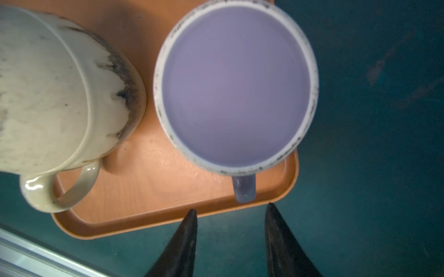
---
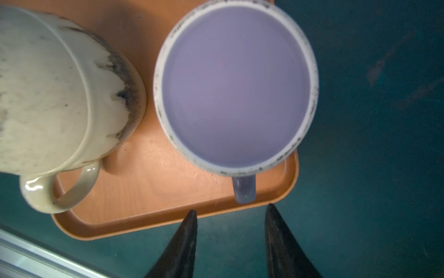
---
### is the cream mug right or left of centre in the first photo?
Left

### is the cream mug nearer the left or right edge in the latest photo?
Left

